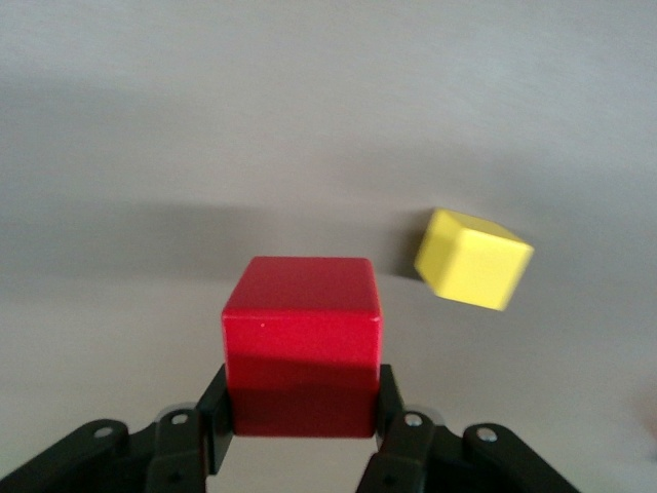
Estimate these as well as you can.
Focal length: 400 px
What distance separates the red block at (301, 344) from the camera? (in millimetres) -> 122 millimetres
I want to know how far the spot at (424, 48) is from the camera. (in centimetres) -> 25.2 centimetres
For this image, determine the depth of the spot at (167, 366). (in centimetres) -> 32.6 centimetres
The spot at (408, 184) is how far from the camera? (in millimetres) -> 285 millimetres
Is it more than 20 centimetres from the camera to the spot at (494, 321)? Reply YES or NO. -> YES
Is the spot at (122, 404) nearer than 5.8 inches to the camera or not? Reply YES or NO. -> NO
